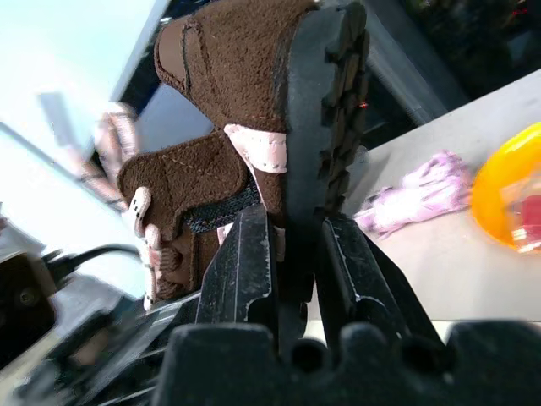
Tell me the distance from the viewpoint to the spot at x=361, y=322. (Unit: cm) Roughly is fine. About 6 centimeters.
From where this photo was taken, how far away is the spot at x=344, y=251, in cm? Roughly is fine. Maybe 8 centimeters.
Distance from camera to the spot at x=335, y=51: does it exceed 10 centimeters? no
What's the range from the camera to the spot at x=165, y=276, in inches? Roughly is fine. That's 5 inches.
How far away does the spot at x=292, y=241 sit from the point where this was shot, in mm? The depth is 94 millimeters.
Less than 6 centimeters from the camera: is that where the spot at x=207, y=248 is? no
